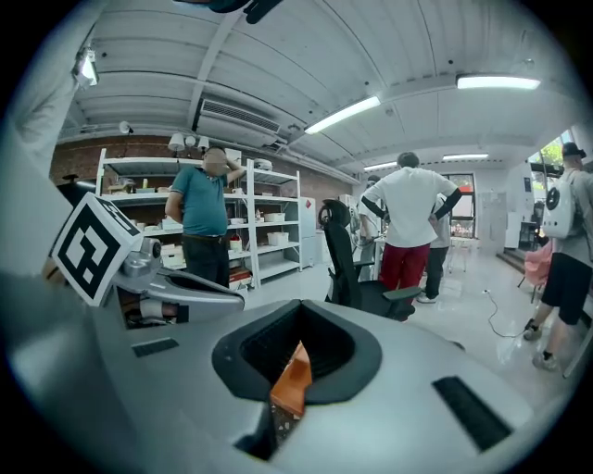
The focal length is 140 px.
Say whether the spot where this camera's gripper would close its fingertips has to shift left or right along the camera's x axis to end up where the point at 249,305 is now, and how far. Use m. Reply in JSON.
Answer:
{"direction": "left", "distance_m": 0.666}

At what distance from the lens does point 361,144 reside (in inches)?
118.82

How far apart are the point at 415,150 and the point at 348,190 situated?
3.05 metres

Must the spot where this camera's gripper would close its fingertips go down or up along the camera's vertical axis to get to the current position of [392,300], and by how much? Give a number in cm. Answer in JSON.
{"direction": "down", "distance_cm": 30.5}

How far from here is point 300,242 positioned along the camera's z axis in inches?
110.53

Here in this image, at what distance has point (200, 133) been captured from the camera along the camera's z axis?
178.7cm

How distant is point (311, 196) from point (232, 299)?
4037mm

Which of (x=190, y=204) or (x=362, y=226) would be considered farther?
(x=362, y=226)

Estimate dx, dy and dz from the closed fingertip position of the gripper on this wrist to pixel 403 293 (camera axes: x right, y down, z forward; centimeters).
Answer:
(58.8, 28.3, 53.0)

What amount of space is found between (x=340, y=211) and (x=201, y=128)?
8.314 feet

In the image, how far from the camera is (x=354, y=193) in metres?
5.42

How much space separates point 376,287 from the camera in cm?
107.1

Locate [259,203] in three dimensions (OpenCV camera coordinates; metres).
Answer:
(-0.797, -0.601, 2.741)

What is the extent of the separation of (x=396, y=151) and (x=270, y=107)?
3066mm

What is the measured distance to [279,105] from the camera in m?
1.76

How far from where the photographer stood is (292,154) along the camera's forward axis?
287.4cm

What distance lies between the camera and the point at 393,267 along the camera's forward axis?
1.14 meters

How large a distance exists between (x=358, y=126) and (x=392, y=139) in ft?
3.37

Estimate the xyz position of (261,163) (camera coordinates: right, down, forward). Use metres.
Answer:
(-0.609, -1.132, 2.097)

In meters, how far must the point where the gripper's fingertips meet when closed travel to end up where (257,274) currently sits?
2.20

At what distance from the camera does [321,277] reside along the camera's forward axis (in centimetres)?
257.8

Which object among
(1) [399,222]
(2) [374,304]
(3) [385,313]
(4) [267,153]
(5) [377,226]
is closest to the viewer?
(3) [385,313]

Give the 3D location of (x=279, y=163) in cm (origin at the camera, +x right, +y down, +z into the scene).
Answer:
(-48.0, -168.2, 315.7)

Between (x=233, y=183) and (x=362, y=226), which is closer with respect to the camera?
(x=362, y=226)

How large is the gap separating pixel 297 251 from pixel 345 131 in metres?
2.77

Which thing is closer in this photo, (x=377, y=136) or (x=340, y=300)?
(x=340, y=300)

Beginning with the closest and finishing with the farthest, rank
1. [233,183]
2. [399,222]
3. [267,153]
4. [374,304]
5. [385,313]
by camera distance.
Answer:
[385,313]
[374,304]
[399,222]
[233,183]
[267,153]
